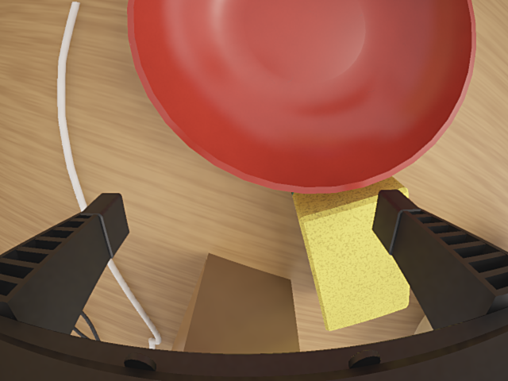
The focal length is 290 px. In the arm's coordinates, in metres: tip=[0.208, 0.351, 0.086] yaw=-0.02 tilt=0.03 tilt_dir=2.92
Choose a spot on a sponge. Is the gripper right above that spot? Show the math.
Sponge: at (350, 255)
Going straight down, the gripper lands at: (253, 163)
Offset right in the image ≈ 0.049 m
Offset up in the image ≈ -0.035 m
Image right, in the arm's axes = (cos(yaw), sin(yaw)) = (cos(-0.02), sin(-0.02)) = (1.000, -0.020)
Image up, in the arm's axes = (-sin(yaw), cos(yaw)) = (0.020, 1.000)
Move = offset right × image right + offset up × image up = 0.049 × (1.000, -0.020) + (-0.035) × (0.020, 1.000) = (0.048, -0.036) m
New position = tip + move = (0.208, 0.351) + (0.048, -0.036) = (0.256, 0.315) m
Length of the move = √(0.048² + (-0.036)²) = 0.060 m
Lined up (within 0.02 m)? 0.060 ≥ 0.02, so no
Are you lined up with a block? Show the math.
Block: at (238, 312)
Going straight down, the gripper lands at: (253, 163)
Offset right in the image ≈ -0.009 m
Offset up in the image ≈ -0.069 m
Image right, in the arm's axes = (cos(yaw), sin(yaw)) = (cos(-0.02), sin(-0.02)) = (1.000, -0.020)
Image up, in the arm's axes = (-sin(yaw), cos(yaw)) = (0.020, 1.000)
Move = offset right × image right + offset up × image up = -0.009 × (1.000, -0.020) + (-0.069) × (0.020, 1.000) = (-0.010, -0.069) m
New position = tip + move = (0.208, 0.351) + (-0.010, -0.069) = (0.198, 0.282) m
Length of the move = √((-0.010)² + (-0.069)²) = 0.070 m
Lined up (within 0.02 m)? 0.070 ≥ 0.02, so no
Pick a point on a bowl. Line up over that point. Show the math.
Bowl: at (305, 83)
Going straight down, the gripper lands at: (253, 163)
Offset right in the image ≈ 0.027 m
Offset up in the image ≈ 0.045 m
Image right, in the arm's axes = (cos(yaw), sin(yaw)) = (cos(-0.02), sin(-0.02)) = (1.000, -0.020)
Image up, in the arm's axes = (-sin(yaw), cos(yaw)) = (0.020, 1.000)
Move = offset right × image right + offset up × image up = 0.027 × (1.000, -0.020) + 0.045 × (0.020, 1.000) = (0.028, 0.044) m
New position = tip + move = (0.208, 0.351) + (0.028, 0.044) = (0.236, 0.395) m
Length of the move = √(0.028² + 0.044²) = 0.052 m
Already lined up (within 0.02 m)? 0.052 ≥ 0.02, so no
